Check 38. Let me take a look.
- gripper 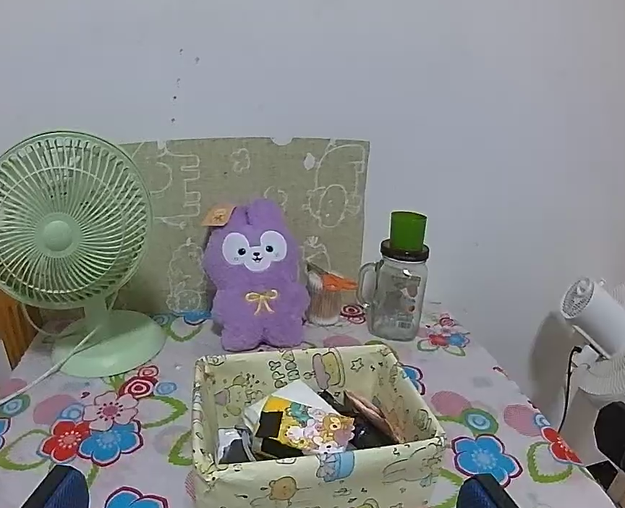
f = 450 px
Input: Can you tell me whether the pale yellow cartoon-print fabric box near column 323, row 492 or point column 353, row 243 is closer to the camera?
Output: Of the pale yellow cartoon-print fabric box near column 323, row 492 and point column 353, row 243, the shallower in depth is the pale yellow cartoon-print fabric box near column 323, row 492.
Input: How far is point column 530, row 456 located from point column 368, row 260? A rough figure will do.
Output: From point column 530, row 456 to point column 368, row 260 it is 43 cm.
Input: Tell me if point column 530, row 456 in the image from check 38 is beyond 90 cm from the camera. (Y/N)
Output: N.
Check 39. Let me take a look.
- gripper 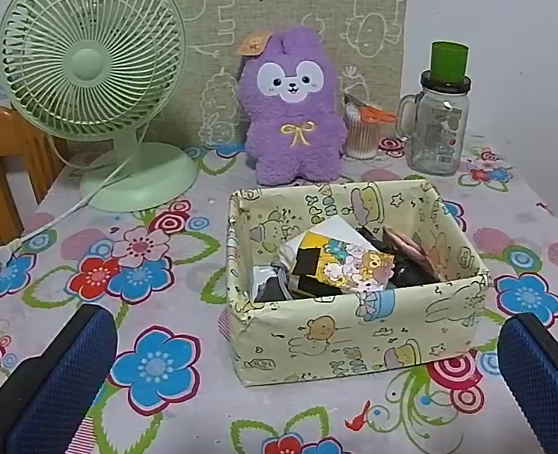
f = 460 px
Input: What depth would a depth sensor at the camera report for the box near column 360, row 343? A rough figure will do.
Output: Looking through the camera, the box near column 360, row 343 is about 33 cm away.
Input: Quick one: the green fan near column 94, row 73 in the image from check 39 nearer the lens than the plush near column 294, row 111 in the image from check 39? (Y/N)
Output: Y.
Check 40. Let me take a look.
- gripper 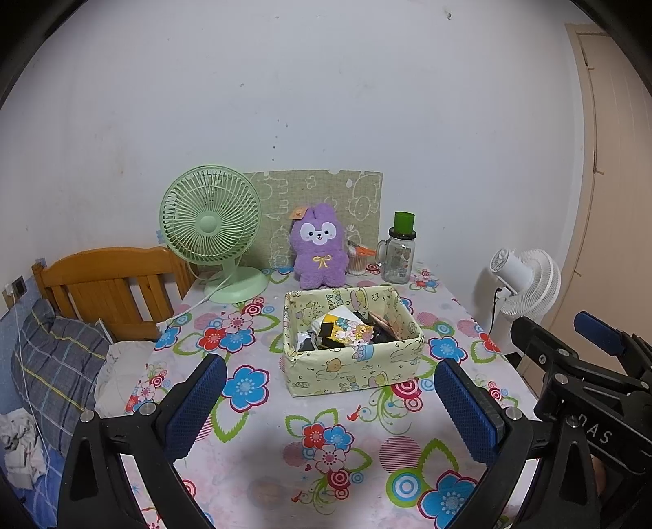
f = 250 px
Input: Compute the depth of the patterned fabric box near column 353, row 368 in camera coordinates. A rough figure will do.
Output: The camera is separated from the patterned fabric box near column 353, row 368 by 32 cm.
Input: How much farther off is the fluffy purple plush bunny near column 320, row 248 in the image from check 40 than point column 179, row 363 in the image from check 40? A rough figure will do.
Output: The fluffy purple plush bunny near column 320, row 248 in the image from check 40 sits deeper in the scene than point column 179, row 363 in the image from check 40, by 22 cm.
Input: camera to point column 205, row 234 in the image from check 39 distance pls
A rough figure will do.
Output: Seen from the camera, point column 205, row 234 in the image from check 39 lies at a depth of 54 cm.
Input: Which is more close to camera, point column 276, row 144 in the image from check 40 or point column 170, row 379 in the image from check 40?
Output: For point column 276, row 144 in the image from check 40 versus point column 170, row 379 in the image from check 40, closer to the camera is point column 170, row 379 in the image from check 40.
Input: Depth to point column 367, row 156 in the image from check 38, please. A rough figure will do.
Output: Looking through the camera, point column 367, row 156 in the image from check 38 is about 71 cm away.
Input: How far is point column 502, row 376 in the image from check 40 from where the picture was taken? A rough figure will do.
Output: The camera's distance to point column 502, row 376 in the image from check 40 comes out to 36 cm.
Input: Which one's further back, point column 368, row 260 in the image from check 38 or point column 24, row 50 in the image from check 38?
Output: From the camera's viewpoint, the farther of point column 368, row 260 in the image from check 38 and point column 24, row 50 in the image from check 38 is point column 368, row 260 in the image from check 38.
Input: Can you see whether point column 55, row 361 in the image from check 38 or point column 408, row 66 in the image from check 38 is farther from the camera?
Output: Given point column 55, row 361 in the image from check 38 and point column 408, row 66 in the image from check 38, the farther one from the lens is point column 408, row 66 in the image from check 38.
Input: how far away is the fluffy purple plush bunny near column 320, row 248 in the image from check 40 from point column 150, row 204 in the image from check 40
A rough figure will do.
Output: In the real scene, point column 150, row 204 in the image from check 40 and the fluffy purple plush bunny near column 320, row 248 in the image from check 40 are separated by 53 cm, point to point.
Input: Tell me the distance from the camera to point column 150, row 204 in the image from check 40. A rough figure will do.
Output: The estimated depth of point column 150, row 204 in the image from check 40 from the camera is 58 cm.
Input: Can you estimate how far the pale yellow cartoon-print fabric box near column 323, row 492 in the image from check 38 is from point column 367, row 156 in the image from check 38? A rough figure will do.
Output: Point column 367, row 156 in the image from check 38 and the pale yellow cartoon-print fabric box near column 323, row 492 in the image from check 38 sit about 54 cm from each other.
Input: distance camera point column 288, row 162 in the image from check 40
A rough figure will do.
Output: The camera sees point column 288, row 162 in the image from check 40 at a depth of 60 cm.
